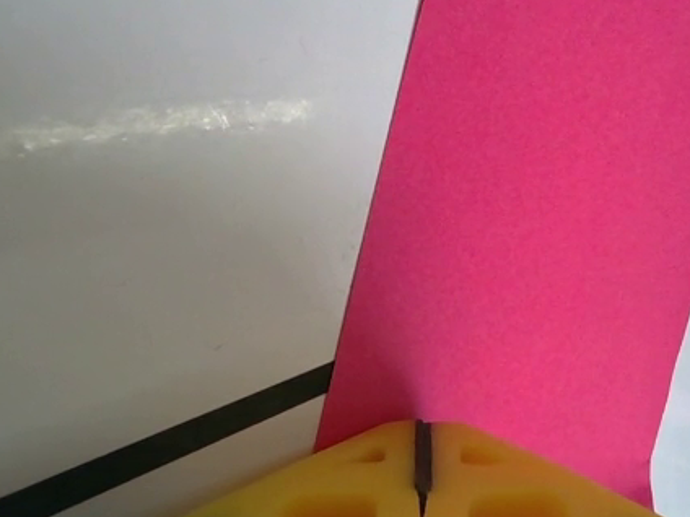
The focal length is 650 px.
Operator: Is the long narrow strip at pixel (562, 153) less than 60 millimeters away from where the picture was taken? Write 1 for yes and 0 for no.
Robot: 0
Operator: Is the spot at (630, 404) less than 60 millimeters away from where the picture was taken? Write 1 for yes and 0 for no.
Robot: 0
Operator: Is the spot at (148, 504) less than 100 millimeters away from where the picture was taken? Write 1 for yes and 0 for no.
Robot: 1
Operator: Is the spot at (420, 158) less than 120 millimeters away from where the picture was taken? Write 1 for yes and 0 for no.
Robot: 1
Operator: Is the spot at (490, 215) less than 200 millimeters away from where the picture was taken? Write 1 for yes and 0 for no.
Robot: 1
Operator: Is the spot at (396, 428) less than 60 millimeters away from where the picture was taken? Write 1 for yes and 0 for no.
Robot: 0
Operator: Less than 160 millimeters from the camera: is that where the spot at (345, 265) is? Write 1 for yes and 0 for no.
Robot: 1
